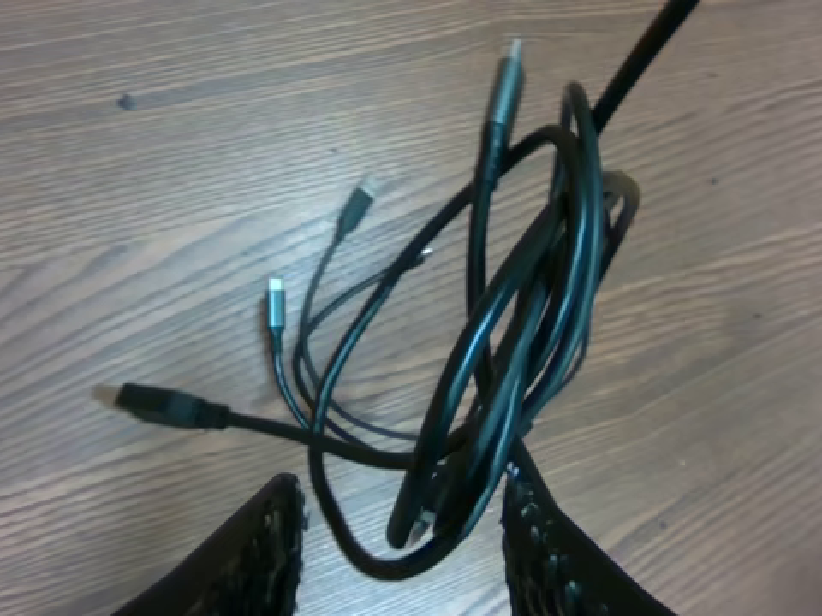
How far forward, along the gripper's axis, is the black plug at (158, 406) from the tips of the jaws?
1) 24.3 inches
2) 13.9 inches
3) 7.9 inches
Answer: 3
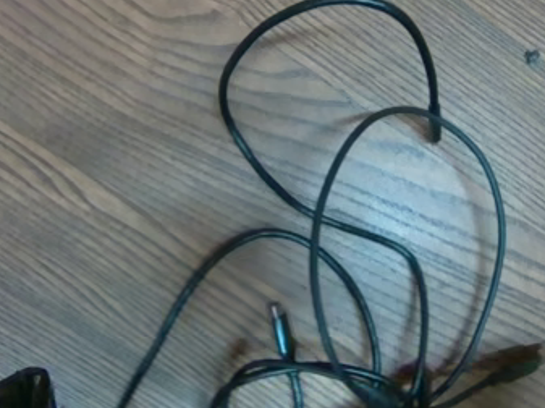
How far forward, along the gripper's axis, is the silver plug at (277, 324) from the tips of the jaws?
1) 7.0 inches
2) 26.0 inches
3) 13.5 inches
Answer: 1
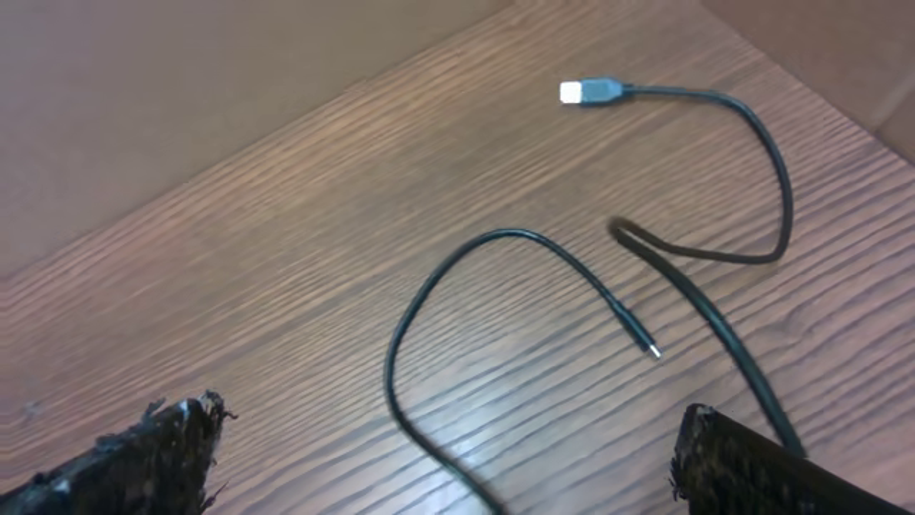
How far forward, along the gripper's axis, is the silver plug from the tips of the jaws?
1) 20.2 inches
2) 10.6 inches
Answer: 2
